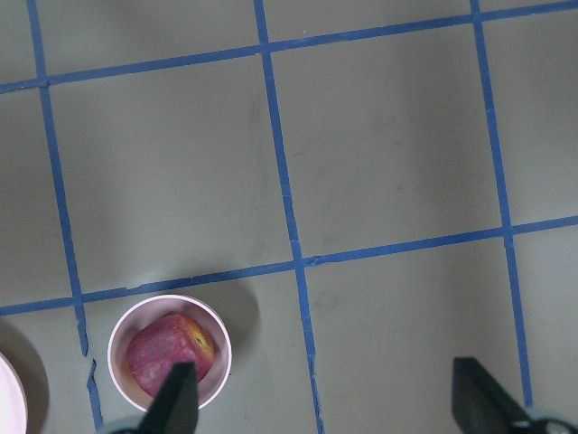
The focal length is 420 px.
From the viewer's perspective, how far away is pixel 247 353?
46.4 centimetres

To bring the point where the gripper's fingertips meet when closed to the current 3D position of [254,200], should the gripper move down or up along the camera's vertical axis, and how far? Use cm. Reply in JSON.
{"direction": "up", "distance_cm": 7.8}

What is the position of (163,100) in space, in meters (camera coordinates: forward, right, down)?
(0.452, -0.137, -0.127)

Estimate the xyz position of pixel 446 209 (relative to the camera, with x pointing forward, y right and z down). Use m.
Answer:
(0.462, 0.172, -0.010)

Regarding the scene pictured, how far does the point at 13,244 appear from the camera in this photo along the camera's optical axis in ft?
1.487

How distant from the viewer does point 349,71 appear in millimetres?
456

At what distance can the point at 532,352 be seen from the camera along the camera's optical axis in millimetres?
468

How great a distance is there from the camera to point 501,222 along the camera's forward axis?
0.464 m

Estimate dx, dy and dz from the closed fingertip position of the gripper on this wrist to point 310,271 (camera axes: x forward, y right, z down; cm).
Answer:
(30.1, 1.0, 0.1)

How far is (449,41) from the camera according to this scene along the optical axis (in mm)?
458

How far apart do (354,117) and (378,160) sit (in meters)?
0.053

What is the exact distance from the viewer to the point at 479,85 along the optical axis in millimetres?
460

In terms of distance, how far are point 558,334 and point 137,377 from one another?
1.507ft

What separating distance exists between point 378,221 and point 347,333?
0.128 meters

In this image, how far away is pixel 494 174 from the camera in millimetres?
463

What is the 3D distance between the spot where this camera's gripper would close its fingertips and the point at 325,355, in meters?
0.319

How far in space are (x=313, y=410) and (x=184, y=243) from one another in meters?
0.233

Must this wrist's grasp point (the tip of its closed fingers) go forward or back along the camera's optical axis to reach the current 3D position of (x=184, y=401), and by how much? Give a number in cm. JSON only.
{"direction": "back", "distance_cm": 3.1}

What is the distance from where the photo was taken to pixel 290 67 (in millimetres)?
455

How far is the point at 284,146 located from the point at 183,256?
0.163m

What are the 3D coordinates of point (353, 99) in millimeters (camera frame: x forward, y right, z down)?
(457, 69, -130)

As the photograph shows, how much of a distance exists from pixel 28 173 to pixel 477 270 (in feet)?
1.645
